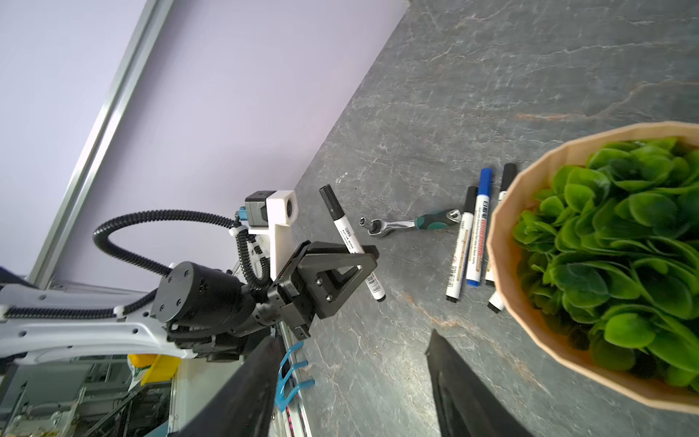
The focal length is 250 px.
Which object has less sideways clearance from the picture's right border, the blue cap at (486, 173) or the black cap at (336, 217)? the blue cap
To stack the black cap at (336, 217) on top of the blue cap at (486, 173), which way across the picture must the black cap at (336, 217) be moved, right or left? right
